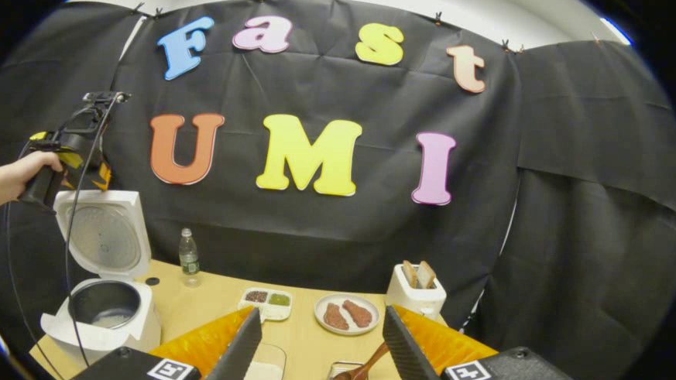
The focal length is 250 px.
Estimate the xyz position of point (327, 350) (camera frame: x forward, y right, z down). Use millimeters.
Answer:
(495, -21, 444)

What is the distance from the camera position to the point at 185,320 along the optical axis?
49.2cm

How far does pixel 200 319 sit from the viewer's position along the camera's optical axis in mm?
521

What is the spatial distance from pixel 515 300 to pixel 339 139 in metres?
1.033

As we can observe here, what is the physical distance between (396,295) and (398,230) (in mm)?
309

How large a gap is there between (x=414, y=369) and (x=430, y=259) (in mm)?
937

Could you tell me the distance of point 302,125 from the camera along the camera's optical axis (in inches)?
34.03

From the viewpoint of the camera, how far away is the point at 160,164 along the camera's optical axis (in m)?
0.768

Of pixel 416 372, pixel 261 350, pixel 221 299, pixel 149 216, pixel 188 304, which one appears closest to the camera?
pixel 416 372

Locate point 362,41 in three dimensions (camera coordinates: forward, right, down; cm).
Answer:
(84.6, 10.7, -69.4)

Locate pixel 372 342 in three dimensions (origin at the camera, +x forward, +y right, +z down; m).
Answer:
(0.542, 0.098, 0.453)

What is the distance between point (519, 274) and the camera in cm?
77.3

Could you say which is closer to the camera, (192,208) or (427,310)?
(427,310)

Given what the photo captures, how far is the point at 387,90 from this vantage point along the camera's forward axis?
88.1 centimetres

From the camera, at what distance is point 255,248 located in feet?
2.808

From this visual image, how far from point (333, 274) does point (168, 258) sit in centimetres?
68.0

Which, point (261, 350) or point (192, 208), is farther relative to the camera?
point (192, 208)

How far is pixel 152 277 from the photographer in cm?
65.1

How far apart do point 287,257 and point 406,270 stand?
0.435m

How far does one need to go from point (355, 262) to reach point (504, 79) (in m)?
1.191

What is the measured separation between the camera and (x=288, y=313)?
0.626 m

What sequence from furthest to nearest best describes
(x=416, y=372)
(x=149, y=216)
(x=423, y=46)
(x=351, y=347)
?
(x=423, y=46)
(x=149, y=216)
(x=351, y=347)
(x=416, y=372)

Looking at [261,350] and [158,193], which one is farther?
[158,193]
